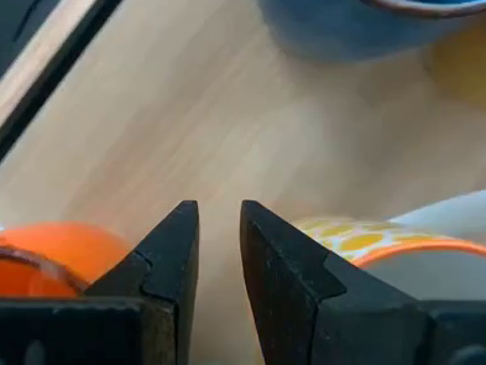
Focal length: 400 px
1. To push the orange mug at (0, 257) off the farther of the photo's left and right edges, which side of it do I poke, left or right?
left
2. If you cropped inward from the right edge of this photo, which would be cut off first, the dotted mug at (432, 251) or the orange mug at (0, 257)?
the dotted mug
